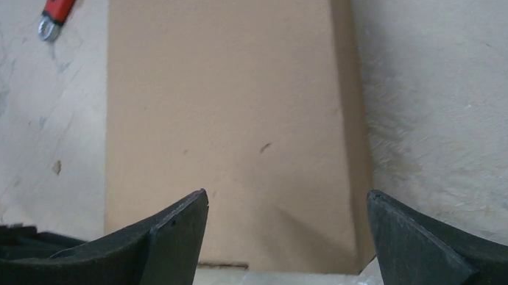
can u tell if the red-handled adjustable wrench near (x=63, y=5) is left or right of gripper Left
how much further forward from the jaw tips to the red-handled adjustable wrench near (x=63, y=5)
No need to be exact. 29 cm
I need the approach-axis distance from the fingertips to the box near (x=236, y=123). No need to be exact. 5 cm
Which way, and how far, should the hand shift sideways to be centered on the box near (x=236, y=123)? No need to be exact. Left 3 cm
